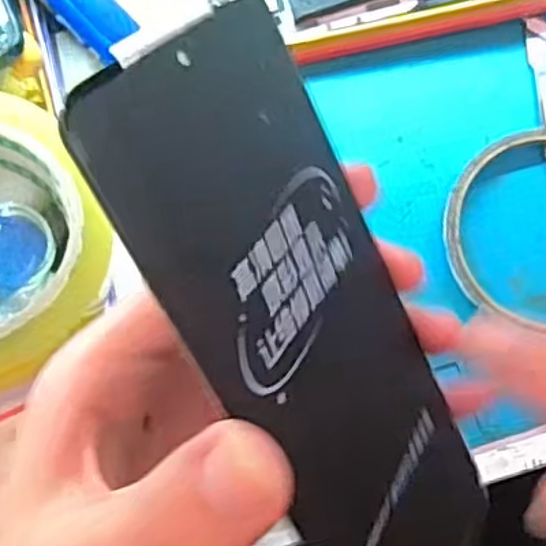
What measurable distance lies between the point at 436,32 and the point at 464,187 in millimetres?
72

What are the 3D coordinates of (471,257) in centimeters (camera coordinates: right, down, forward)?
(7.8, -0.6, 30.6)

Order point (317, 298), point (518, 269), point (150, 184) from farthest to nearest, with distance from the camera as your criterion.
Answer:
point (518, 269), point (317, 298), point (150, 184)

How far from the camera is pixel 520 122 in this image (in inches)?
12.47

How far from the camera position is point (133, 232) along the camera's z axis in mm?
132

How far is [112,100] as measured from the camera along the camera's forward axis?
131 mm

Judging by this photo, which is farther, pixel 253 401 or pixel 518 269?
pixel 518 269

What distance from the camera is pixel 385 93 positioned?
32.7 centimetres

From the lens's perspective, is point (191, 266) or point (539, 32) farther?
point (539, 32)

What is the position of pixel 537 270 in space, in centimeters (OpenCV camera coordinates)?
(10.5, -0.1, 30.6)

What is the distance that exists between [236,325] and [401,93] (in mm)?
206

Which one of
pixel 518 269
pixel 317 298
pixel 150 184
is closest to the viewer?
pixel 150 184

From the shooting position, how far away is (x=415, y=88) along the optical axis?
32.7 centimetres

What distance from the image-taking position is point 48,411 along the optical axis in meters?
0.19

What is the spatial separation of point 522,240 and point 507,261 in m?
0.01

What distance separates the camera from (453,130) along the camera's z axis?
320 millimetres

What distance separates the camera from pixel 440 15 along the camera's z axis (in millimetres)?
325

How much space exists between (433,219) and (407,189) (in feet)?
0.05

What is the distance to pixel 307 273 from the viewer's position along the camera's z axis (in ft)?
0.56

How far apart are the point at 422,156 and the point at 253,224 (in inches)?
6.96

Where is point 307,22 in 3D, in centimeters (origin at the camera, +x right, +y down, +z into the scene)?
(1.4, -10.2, 31.9)

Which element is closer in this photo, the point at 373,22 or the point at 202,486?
the point at 202,486

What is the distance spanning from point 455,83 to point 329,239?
0.18m
